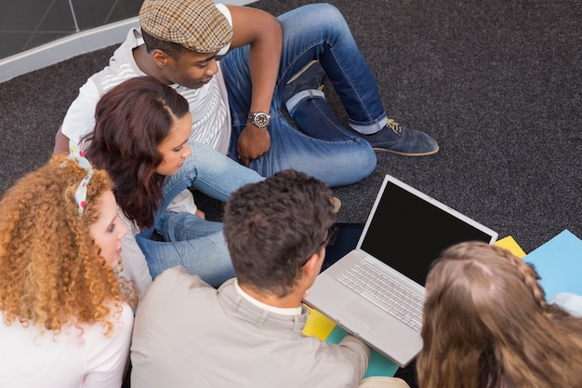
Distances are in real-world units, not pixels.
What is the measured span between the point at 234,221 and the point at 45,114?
150 cm

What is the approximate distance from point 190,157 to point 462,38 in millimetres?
1345

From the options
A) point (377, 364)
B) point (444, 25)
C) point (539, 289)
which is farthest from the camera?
point (444, 25)

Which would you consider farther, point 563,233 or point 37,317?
point 563,233

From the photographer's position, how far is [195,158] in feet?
6.29

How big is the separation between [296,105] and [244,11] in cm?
47

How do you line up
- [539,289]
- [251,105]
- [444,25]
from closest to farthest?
[539,289] < [251,105] < [444,25]

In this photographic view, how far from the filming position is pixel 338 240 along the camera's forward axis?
187 cm

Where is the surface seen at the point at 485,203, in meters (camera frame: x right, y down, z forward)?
(0.62, 0.03, 2.23)

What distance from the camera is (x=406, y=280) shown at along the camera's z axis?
1684 millimetres

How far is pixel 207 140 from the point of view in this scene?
203 cm

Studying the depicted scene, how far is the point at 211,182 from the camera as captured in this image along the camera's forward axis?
197 cm

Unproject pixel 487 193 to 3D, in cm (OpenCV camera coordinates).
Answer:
(63, 0, 226)

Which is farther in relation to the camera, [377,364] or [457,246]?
[377,364]

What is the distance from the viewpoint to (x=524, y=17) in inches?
110

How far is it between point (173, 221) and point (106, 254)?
620 millimetres

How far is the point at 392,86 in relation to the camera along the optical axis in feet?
8.49

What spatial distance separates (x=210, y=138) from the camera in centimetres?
204

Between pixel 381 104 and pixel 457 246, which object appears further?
pixel 381 104

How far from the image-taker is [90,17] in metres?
2.69

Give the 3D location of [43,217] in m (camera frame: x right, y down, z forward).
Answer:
(-0.45, 0.04, 1.27)

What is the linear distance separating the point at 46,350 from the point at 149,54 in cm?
86

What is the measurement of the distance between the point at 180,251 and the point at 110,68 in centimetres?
52
